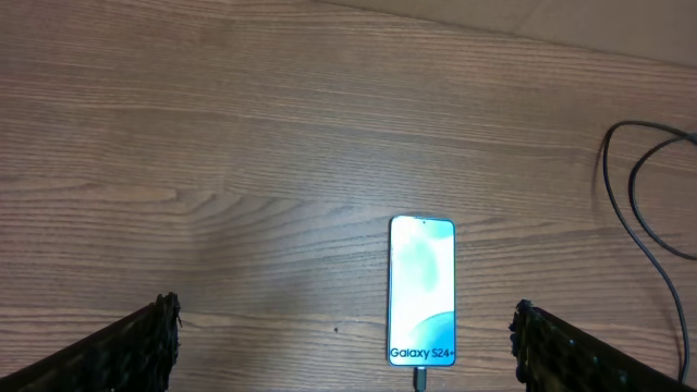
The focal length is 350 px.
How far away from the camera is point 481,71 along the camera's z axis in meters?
0.46

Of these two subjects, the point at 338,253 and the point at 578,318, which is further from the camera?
the point at 578,318

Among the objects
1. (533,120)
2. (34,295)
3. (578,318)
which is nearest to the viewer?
(34,295)

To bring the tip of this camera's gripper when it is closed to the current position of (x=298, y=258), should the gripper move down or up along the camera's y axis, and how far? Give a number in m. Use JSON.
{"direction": "down", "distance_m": 0.032}

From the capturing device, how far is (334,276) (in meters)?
0.38

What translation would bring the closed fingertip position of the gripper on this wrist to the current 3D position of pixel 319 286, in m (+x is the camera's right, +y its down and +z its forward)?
(-0.031, 0.062, 0.278)

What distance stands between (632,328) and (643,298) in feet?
0.13

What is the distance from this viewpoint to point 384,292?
0.38m

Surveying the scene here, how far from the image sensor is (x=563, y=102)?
47.4 cm

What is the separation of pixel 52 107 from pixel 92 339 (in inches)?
15.97

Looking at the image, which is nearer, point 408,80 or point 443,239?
point 443,239

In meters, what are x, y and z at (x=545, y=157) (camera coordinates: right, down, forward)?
(0.251, -0.051, 0.453)

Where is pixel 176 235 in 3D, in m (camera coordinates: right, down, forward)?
(-0.176, 0.040, 0.358)

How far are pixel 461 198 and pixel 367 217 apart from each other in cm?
11.7

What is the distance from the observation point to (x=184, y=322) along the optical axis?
13.55 inches

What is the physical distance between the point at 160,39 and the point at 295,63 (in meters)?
0.15

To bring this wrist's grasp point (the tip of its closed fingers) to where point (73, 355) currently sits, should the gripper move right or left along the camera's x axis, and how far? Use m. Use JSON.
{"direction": "left", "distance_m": 0.050}

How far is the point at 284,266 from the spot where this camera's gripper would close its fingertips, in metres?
0.29

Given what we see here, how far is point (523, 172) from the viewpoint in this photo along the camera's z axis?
1.452ft

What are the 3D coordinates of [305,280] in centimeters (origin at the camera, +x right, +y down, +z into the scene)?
(-4.6, 8.8, 37.2)

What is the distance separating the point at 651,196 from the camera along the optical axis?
1.541 feet

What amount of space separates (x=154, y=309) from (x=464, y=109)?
0.43 m

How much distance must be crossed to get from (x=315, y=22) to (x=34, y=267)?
0.39m

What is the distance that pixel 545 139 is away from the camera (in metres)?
0.46

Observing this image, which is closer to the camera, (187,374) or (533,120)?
(187,374)

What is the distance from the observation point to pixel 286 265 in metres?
0.37

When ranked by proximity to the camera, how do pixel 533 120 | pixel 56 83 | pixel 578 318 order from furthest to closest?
pixel 533 120 > pixel 578 318 > pixel 56 83
